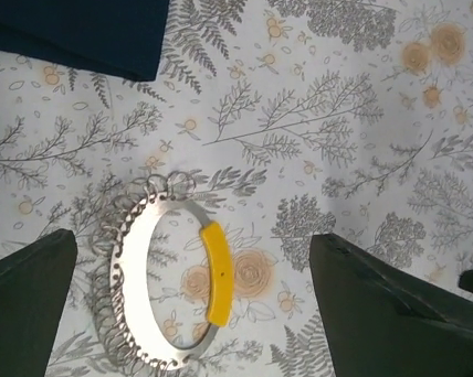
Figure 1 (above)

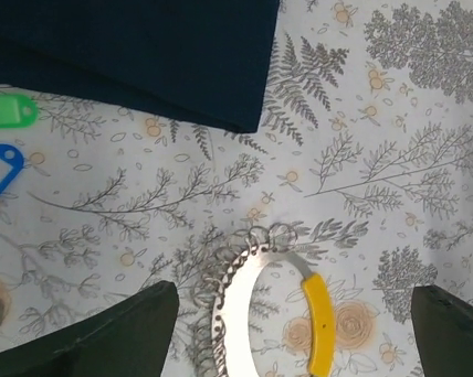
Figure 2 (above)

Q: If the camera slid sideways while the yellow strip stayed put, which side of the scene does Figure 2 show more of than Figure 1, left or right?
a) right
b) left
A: b
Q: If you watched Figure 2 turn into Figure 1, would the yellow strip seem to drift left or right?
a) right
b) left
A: b
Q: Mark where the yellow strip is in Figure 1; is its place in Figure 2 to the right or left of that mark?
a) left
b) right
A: b
